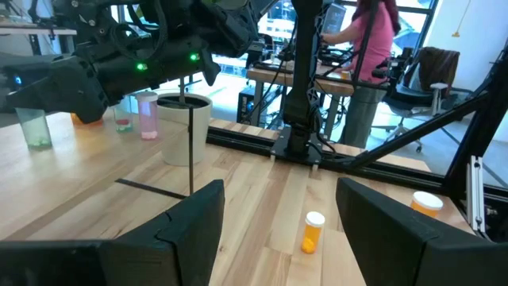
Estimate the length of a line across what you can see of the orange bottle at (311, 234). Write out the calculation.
Actual size ≈ 6.7 cm
Opposite edges: (308, 253), (316, 211)
Apparent size = √((316 − 308)² + (253 − 211)²) = 43 px
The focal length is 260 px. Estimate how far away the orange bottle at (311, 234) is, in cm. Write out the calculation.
Depth = focal length × actual size ÷ apparent size = 260 × 6.7 ÷ 43 = 40.5 cm
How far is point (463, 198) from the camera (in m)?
0.556
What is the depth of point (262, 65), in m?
2.074
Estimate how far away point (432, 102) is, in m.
2.852
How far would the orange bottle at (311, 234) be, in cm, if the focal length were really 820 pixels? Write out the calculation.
Depth = focal length × actual size ÷ apparent size = 820 × 6.7 ÷ 43 = 127.8 cm
